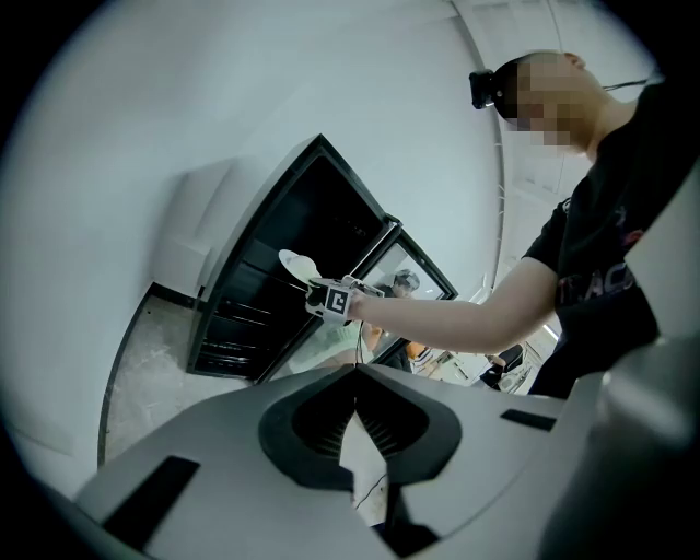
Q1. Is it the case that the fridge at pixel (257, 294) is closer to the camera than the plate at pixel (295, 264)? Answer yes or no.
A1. No

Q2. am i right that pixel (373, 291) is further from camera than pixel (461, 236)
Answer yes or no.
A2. No

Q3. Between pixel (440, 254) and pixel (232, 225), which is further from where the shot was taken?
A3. Pixel (440, 254)

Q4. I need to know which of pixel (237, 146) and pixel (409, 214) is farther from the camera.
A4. Pixel (409, 214)

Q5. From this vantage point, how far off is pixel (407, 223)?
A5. 1.270 m

